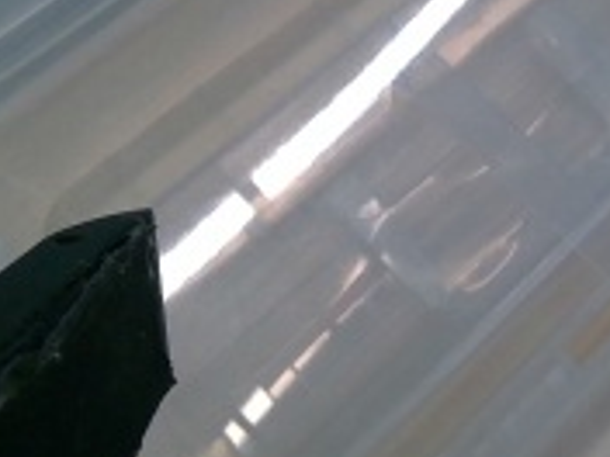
the surface at 452,358 vs the raised lid located at 275,46 closest: The surface at 452,358.
distance from camera to the surface at 64,275: 0.083 m.
farther item, the surface at 8,296 vs the surface at 84,64: The surface at 84,64.
the surface at 438,347 depth (from camera): 0.278 m.
lens-to-surface at 514,164 distance: 0.296 m.
depth reading for the surface at 178,285: 0.297 m.
